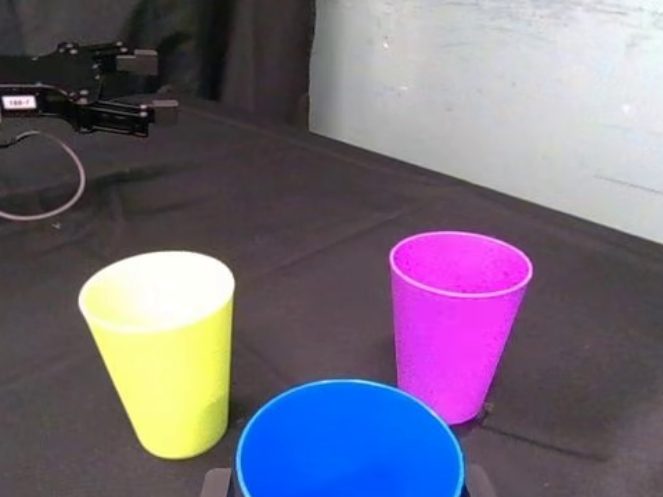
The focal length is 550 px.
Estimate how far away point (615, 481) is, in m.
0.25
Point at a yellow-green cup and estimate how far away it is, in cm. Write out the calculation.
Position in the image: (158, 309)
Edges: (157, 252), (157, 454)
Size in pixels = 454 - 252 = 202 px
True size ~ 9.4 cm
Depth = focal length * true size / size in pixels = 550 * 9.4 / 202 = 25.6 cm
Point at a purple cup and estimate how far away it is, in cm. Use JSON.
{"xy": [432, 266], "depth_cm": 28.2}
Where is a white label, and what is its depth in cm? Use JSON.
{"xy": [22, 101], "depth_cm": 38.7}
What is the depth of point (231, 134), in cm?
69.3
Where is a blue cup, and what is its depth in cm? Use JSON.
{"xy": [352, 471], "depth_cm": 19.4}
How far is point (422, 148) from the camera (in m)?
0.90
